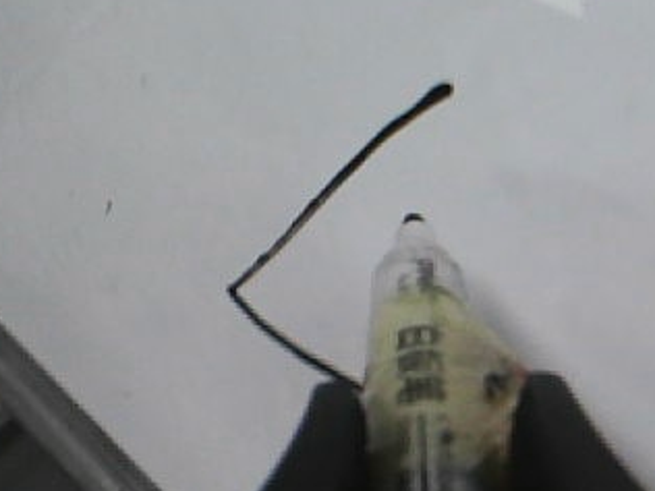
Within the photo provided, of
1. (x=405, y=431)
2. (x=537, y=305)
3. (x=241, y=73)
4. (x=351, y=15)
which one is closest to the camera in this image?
(x=405, y=431)

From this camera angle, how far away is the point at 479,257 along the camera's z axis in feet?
0.738

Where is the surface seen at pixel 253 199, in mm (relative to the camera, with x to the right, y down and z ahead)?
(-19, -12, 274)

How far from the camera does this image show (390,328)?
11.8 centimetres

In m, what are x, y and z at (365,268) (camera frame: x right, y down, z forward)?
(0.009, 0.006, 0.249)

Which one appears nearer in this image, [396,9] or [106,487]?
[396,9]

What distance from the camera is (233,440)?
28.8 cm

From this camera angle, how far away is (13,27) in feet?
1.128

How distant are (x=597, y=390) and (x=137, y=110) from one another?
0.162 m

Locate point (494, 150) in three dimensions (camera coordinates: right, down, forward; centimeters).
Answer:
(3.7, -2.1, 21.9)

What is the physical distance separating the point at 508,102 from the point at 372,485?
13.8 centimetres

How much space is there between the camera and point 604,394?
0.677 feet

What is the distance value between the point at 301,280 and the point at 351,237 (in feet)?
0.070

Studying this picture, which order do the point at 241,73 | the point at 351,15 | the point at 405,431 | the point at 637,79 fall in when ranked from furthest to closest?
the point at 241,73, the point at 351,15, the point at 637,79, the point at 405,431

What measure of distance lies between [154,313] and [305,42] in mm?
98

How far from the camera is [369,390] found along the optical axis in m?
0.110

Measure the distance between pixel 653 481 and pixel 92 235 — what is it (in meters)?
0.192

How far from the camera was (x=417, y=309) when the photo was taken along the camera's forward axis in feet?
0.387

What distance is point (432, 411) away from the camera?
102 millimetres

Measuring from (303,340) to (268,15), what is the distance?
3.34 inches

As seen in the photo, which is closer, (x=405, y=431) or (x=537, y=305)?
(x=405, y=431)

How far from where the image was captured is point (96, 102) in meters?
0.317

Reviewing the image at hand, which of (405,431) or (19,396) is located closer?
(405,431)
